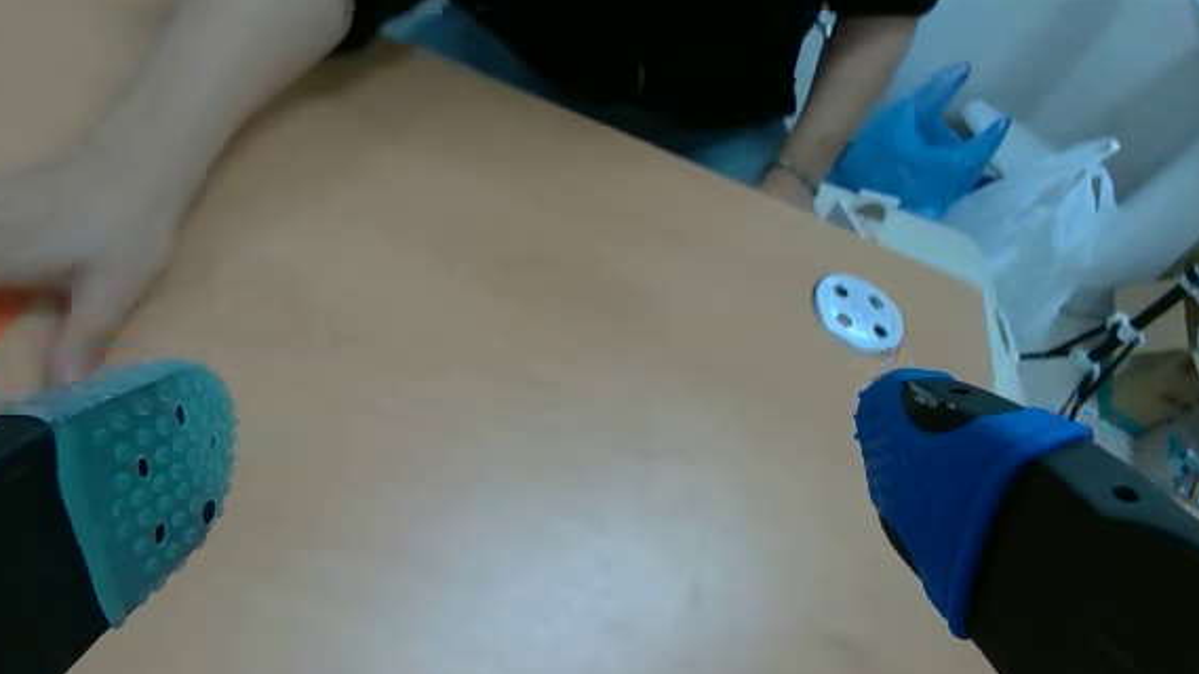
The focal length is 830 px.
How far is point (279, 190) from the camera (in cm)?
49.7
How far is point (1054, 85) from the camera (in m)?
2.08
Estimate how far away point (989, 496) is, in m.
0.09
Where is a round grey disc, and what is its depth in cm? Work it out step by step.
Pixel: (856, 312)
Edge pixels: (818, 286), (901, 341)
Apparent size = sqrt((901 - 818)**2 + (341 - 286)**2) = 100 px
Actual size ~ 7.3 cm
Depth = focal length * actual size / apparent size = 830 * 7.3 / 100 = 60.6 cm
